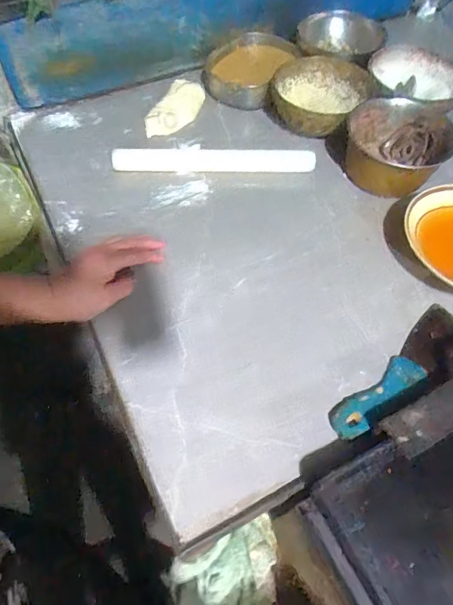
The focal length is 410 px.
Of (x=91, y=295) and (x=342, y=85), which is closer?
(x=91, y=295)

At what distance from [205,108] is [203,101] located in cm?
1.6

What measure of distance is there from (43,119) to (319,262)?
0.497m

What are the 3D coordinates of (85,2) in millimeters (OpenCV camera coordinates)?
(-208, -443, 585)

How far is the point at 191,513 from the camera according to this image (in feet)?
1.469

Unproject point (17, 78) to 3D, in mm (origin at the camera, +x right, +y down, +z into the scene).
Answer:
(-327, -350, 622)

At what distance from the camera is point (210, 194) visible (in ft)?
1.895

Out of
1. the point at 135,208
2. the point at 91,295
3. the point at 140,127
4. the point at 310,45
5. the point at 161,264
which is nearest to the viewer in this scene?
the point at 91,295

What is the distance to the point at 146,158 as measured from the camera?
1.929 feet

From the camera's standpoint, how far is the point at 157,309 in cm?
46.9

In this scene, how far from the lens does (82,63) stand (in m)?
0.640

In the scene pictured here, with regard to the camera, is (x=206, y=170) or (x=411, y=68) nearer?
(x=206, y=170)

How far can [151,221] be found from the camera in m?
0.556

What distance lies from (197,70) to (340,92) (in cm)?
26.4

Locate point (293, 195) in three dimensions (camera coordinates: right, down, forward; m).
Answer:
(0.096, -0.153, 0.586)

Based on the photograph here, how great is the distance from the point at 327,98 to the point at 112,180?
0.369 metres

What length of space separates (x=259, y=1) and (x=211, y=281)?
551 millimetres

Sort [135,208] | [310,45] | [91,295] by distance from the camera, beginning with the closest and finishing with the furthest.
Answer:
[91,295]
[135,208]
[310,45]

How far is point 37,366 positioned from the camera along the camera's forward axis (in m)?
0.412

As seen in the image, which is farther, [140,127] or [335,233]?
[140,127]

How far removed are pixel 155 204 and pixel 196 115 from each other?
20.3 cm

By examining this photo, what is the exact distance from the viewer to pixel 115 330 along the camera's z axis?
44.4cm

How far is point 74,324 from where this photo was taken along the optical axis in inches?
17.07
